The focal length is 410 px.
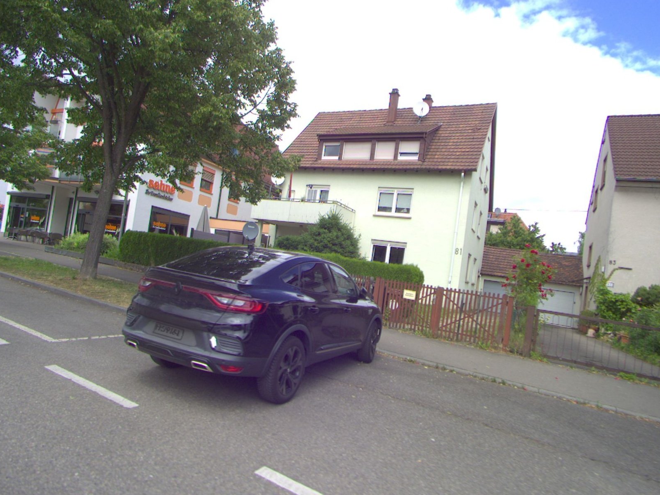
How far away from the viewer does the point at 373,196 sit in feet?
73.0

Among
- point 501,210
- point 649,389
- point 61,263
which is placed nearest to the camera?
point 649,389

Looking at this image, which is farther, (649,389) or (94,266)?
(94,266)

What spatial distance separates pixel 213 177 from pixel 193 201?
2.46 m

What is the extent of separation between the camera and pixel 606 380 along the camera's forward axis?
7.39 meters

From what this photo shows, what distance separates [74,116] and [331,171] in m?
13.7

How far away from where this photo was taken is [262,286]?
4002 millimetres

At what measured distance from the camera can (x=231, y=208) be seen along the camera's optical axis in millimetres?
29801

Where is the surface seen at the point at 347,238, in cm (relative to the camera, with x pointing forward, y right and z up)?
(1882, 83, 42)

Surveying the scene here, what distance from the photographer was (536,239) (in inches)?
1354

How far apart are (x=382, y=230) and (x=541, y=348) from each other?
1248cm

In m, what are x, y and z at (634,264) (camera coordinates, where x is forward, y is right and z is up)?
(17.36, 13.00, -0.69)

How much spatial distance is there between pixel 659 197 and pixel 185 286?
2044 cm

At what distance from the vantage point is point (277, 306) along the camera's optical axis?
157 inches

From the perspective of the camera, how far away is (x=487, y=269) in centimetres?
2782

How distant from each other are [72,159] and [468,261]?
18.8 metres

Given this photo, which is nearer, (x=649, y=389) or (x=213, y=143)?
(x=649, y=389)

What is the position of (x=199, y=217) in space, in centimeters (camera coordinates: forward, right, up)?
(2710, -866, 192)

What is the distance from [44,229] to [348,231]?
20.5 m

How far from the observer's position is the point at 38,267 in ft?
42.7

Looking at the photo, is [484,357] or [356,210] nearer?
[484,357]

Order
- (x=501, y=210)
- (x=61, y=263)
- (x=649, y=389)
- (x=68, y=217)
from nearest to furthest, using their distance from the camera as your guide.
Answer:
(x=649, y=389)
(x=61, y=263)
(x=68, y=217)
(x=501, y=210)

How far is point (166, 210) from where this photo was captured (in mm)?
24577
